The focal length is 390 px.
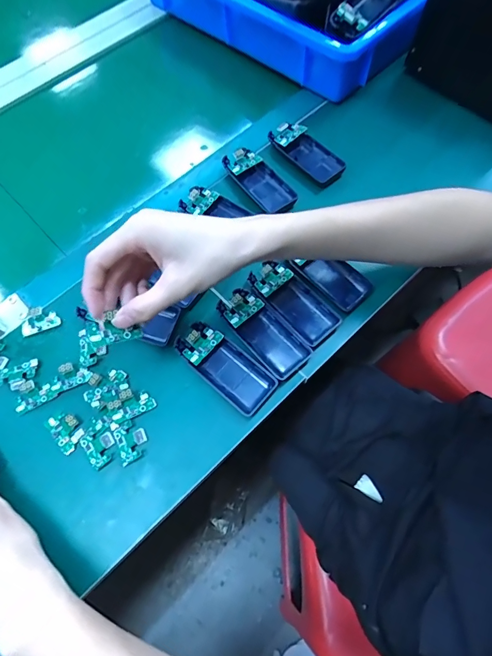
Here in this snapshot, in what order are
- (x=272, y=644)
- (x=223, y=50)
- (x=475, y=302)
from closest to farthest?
1. (x=223, y=50)
2. (x=475, y=302)
3. (x=272, y=644)

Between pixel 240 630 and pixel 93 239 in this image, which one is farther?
pixel 240 630

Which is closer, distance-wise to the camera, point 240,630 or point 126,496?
point 126,496

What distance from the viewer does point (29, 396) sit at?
14.82 inches

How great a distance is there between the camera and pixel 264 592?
37.20 inches

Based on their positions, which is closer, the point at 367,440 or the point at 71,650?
the point at 71,650

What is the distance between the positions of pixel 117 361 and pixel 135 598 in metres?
0.865

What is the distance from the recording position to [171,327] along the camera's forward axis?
1.288 ft

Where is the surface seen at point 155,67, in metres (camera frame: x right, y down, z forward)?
(-0.147, -0.423, 0.629)

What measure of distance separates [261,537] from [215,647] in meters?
0.259

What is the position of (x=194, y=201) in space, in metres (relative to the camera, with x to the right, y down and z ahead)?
(-0.060, -0.146, 0.446)

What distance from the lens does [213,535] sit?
1.002m

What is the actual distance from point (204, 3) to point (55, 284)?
18.08 inches

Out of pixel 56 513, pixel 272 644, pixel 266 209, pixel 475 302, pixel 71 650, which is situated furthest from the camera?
pixel 272 644

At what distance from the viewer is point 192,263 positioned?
0.930ft

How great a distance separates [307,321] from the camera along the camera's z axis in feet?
1.307

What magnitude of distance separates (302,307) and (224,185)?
18.9 centimetres

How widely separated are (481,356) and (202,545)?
31.41 inches

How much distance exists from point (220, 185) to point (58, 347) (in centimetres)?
26.5

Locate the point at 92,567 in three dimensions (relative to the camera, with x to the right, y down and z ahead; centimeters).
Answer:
(-12.8, 19.9, 32.2)

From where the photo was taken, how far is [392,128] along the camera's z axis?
0.562 m

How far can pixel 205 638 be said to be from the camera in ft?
3.055

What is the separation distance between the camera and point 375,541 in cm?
43.0
